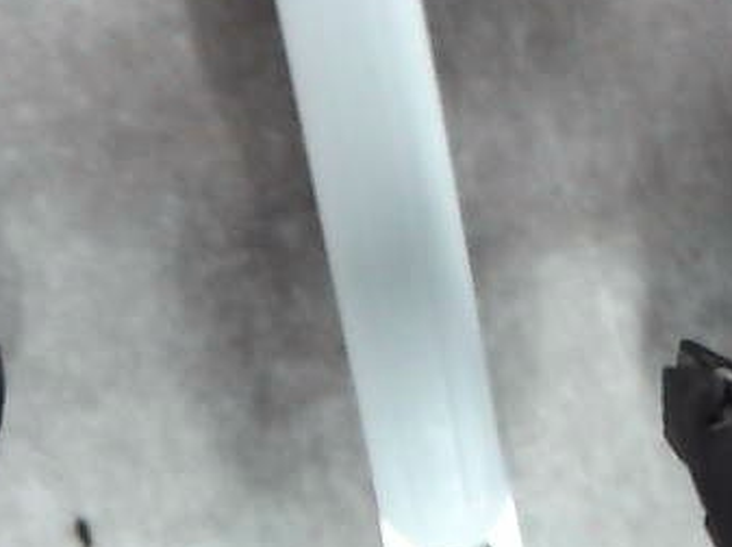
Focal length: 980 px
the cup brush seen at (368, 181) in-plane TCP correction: Right: 4 millimeters, up: 27 millimeters.
